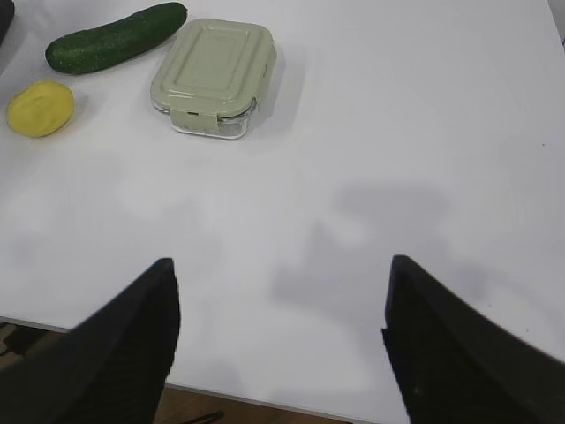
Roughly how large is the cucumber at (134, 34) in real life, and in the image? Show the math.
True size: about 16.8 cm
Opposite edges: (49, 64), (185, 18)
Size in pixels = sqrt((185 - 49)^2 + (64 - 18)^2) = 144 px
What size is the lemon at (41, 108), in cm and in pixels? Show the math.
True size: about 6.6 cm
Opposite edges: (13, 129), (68, 89)
Size in pixels = sqrt((68 - 13)^2 + (129 - 89)^2) = 68 px
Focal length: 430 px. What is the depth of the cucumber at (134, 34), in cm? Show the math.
Depth = focal length * true size / size in pixels = 430 * 16.8 / 144 = 50.2 cm
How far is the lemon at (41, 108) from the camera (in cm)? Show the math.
Depth = focal length * true size / size in pixels = 430 * 6.6 / 68 = 41.7 cm
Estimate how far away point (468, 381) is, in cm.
7.3
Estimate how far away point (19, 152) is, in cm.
44.2
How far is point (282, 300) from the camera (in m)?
0.35
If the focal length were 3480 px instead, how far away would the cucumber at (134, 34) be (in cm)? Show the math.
Depth = focal length * true size / size in pixels = 3480 * 16.8 / 144 = 406.0 cm
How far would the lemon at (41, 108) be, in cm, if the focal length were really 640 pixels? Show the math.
Depth = focal length * true size / size in pixels = 640 * 6.6 / 68 = 62.1 cm
